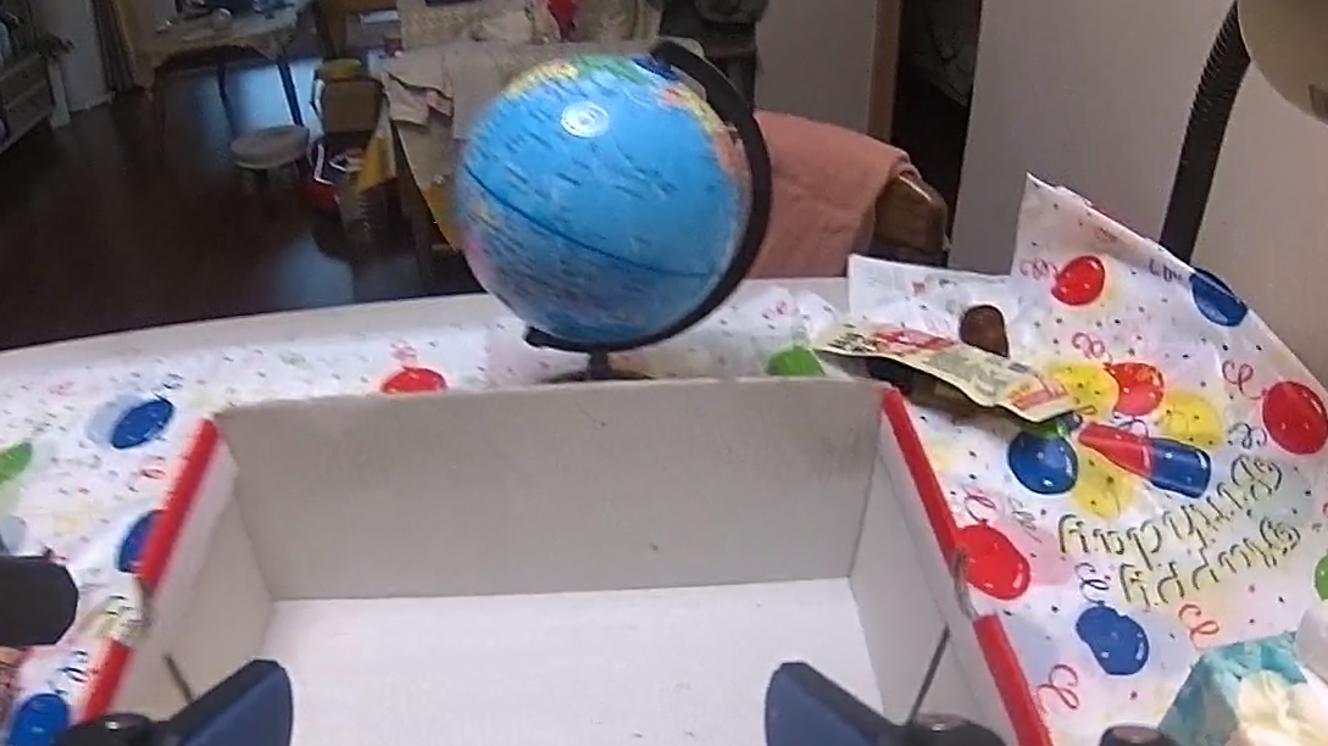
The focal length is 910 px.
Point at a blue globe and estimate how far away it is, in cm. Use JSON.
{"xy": [604, 184], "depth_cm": 35.7}
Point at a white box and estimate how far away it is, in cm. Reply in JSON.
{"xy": [503, 597], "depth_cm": 40.7}
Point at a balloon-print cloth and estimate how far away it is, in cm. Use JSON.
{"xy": [1207, 493], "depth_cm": 39.0}
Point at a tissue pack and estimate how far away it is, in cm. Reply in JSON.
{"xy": [1268, 729], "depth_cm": 23.0}
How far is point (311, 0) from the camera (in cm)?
342.9
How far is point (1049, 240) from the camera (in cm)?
53.0
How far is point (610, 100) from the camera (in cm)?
36.0
